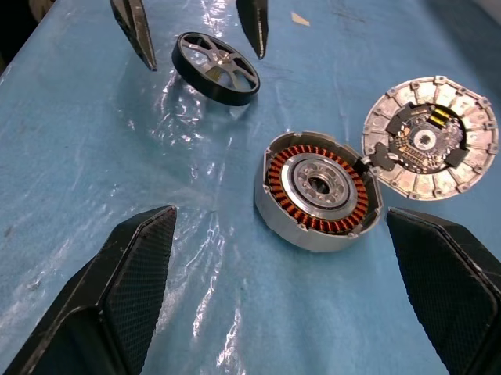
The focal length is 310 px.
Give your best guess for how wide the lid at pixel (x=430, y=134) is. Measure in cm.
9.2 cm
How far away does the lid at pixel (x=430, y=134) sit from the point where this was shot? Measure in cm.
23.1 cm
